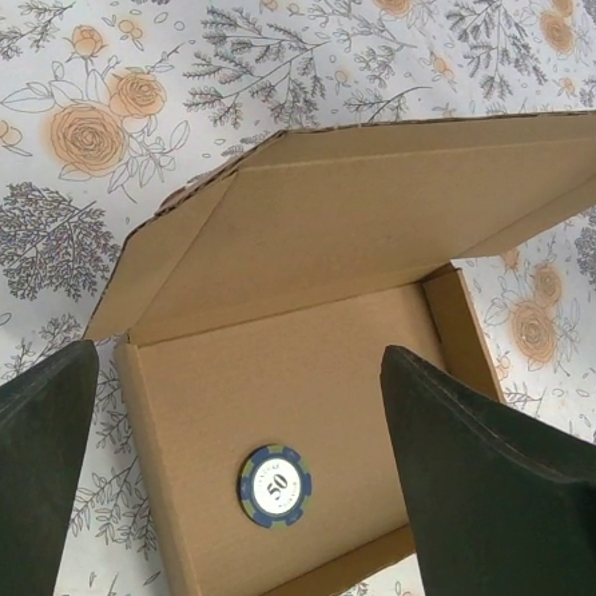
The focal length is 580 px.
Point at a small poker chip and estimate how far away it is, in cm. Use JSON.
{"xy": [277, 475], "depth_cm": 28.9}
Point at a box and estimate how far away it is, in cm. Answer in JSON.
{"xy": [283, 271], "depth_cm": 23.4}
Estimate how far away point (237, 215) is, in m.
0.159
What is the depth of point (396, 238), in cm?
24.0
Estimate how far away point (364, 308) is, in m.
0.339
